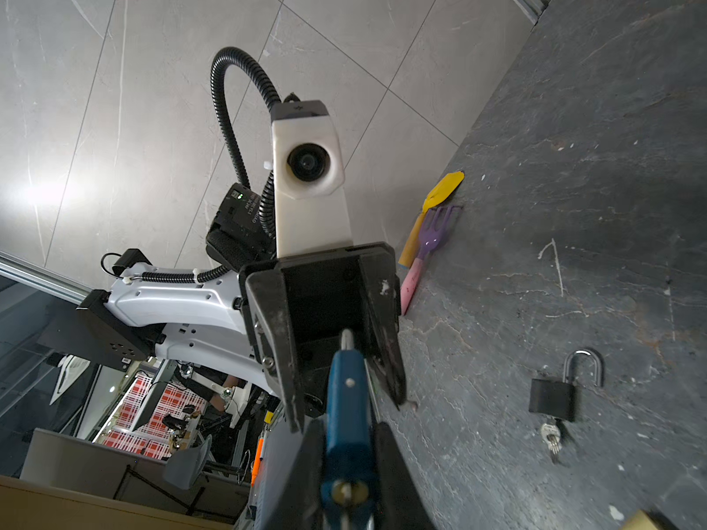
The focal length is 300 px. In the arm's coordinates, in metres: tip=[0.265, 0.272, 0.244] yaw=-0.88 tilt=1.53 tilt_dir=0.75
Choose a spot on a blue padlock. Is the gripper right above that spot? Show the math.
Blue padlock: at (347, 390)
Spot straight below the gripper: below the image
Gap right in the image ≈ 0.015 m
Gap up in the image ≈ 0.001 m
Image right, in the arm's axes = (cos(yaw), sin(yaw)) = (cos(-0.88), sin(-0.88)) = (0.637, -0.771)
Image up, in the arm's axes = (-sin(yaw), cos(yaw)) = (0.771, 0.637)
Move = gap right × image right + gap up × image up = 0.015 × (0.637, -0.771) + 0.001 × (0.771, 0.637) = (0.010, -0.011) m
Target = tip + move = (0.265, 0.272) + (0.010, -0.011) = (0.275, 0.261) m
Length of the move = √(0.010² + (-0.011)²) = 0.015 m
Lined up (within 0.02 m)? 0.015 < 0.02, so yes
